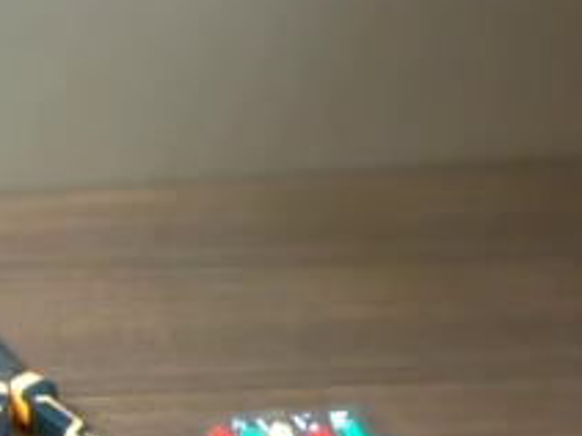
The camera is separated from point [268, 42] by 62.6 cm.
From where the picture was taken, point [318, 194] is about 64.3 cm away.
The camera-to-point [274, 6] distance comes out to 61.7 cm.
